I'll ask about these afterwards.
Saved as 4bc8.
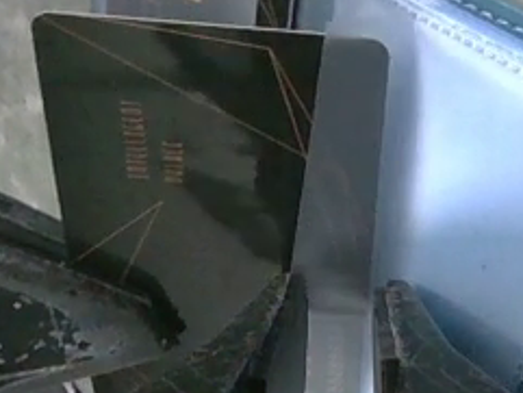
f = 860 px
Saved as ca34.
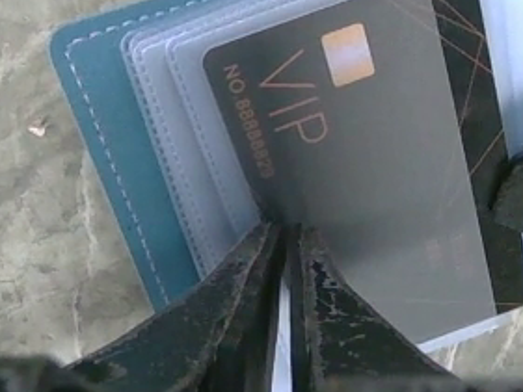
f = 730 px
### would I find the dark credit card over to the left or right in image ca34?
right

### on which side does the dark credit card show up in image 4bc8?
left

